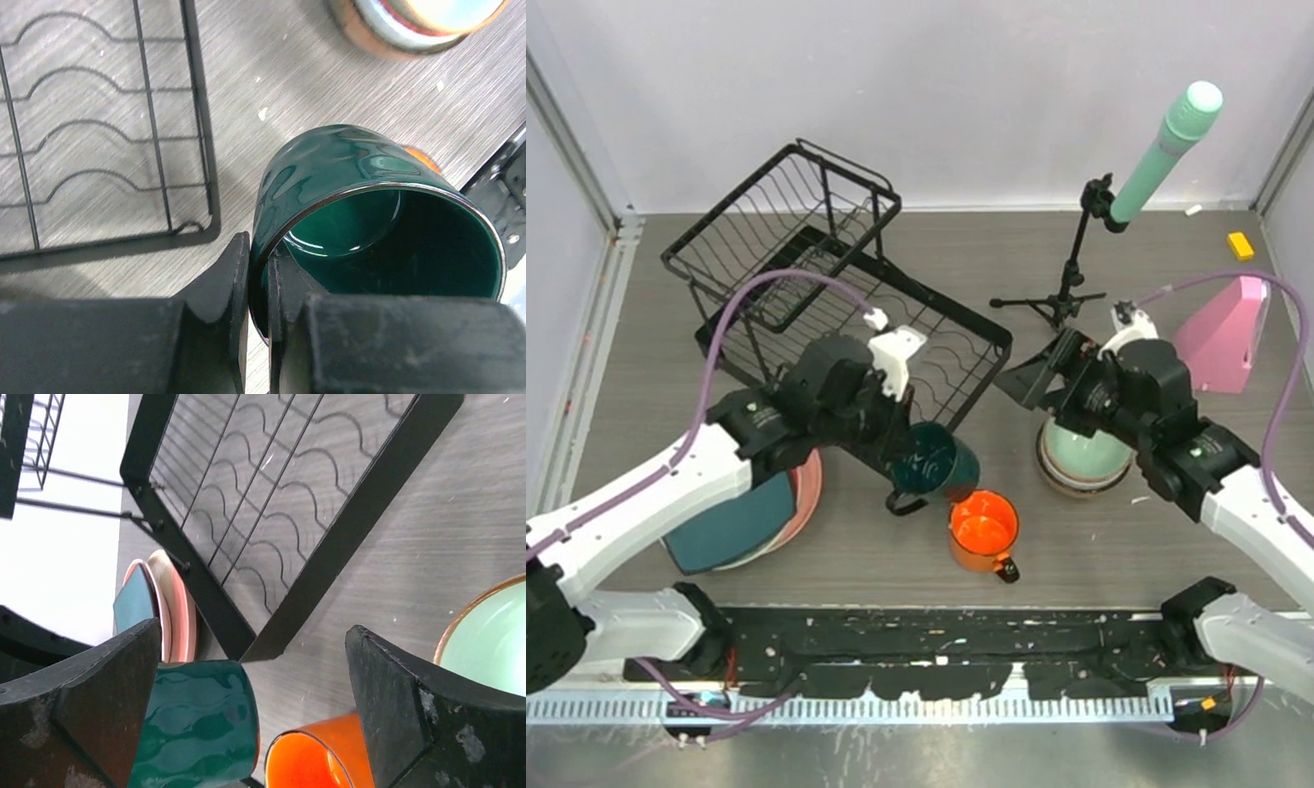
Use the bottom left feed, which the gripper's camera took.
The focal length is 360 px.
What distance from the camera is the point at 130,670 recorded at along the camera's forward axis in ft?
0.380

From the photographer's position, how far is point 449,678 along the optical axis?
0.089m

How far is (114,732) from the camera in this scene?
103mm

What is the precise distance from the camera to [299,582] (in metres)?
0.291

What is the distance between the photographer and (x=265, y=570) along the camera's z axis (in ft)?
1.287

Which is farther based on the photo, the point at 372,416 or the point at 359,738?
the point at 372,416

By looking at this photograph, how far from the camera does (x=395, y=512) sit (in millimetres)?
302

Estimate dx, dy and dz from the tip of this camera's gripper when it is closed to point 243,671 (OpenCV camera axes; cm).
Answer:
(-0.8, 3.8, 9.3)

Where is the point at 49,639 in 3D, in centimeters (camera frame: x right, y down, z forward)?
(-14.4, 3.3, 23.6)

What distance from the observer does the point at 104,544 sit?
77.6 cm

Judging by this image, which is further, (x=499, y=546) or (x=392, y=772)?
(x=499, y=546)

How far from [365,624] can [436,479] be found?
133mm

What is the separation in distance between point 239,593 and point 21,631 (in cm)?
23.0

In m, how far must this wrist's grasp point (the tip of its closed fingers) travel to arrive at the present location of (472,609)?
0.102

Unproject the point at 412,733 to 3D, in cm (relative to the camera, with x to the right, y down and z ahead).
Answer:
(3.6, 3.5, 8.6)

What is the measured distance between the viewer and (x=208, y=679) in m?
0.228

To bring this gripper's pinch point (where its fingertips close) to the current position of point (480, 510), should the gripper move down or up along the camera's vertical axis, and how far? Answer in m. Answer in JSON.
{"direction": "up", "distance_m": 0.076}

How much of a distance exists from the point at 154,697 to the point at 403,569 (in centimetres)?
21.7

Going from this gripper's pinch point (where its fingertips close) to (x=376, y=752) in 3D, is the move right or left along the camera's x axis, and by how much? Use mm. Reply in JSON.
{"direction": "right", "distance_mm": 41}

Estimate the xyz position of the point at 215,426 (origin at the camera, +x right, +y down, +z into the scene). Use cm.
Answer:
(-6.3, -21.5, 46.3)

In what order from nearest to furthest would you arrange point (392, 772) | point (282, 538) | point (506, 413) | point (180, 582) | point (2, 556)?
1. point (392, 772)
2. point (506, 413)
3. point (282, 538)
4. point (180, 582)
5. point (2, 556)

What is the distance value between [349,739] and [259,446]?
32.0cm

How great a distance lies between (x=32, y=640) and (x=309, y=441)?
11.98 inches

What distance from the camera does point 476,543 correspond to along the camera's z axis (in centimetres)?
25.8

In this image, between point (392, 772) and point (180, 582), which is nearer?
point (392, 772)

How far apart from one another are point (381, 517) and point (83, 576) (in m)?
0.660

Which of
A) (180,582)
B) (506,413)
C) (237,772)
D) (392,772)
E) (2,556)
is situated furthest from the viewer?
(2,556)
